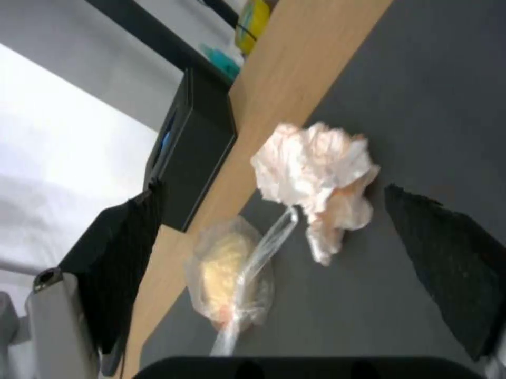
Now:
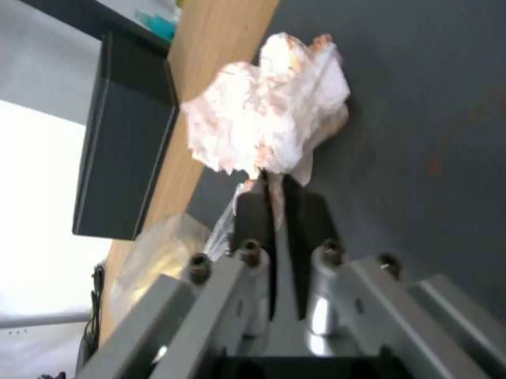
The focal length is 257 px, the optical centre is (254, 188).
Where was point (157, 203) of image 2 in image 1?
[208, 207]
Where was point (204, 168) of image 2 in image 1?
[256, 189]
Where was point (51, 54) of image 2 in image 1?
[136, 70]
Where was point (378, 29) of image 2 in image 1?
[385, 137]
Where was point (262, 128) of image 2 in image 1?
[309, 177]
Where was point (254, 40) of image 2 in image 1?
[306, 110]
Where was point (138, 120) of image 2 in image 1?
[206, 140]
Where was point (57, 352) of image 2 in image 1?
hidden
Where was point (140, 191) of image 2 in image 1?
[196, 194]
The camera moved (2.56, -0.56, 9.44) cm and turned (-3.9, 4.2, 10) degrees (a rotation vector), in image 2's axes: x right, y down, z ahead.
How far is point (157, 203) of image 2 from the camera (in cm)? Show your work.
Match in image 1: (208, 207)
Lens distortion: small, but non-square pixels can throw off triangulation
Estimated depth ≈ 37.2 cm
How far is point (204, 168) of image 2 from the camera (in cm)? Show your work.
Match in image 1: (256, 189)
Lens distortion: small
Corrected for the turn = (256, 189) rotated by (3.9, -4.2, -10) degrees = (236, 173)
Shift in x = 236 - 204 = 32 px
Pixels from centre = 236 - 254 = -18 px
Depth = (focal length * move right - pixels from centre * move ahead) / shift = (257 * 2.56 - (-18) * 9.44) / 32 = (657.92 - (-169.92)) / 32 = 827.84 / 32 = 25.9 cm
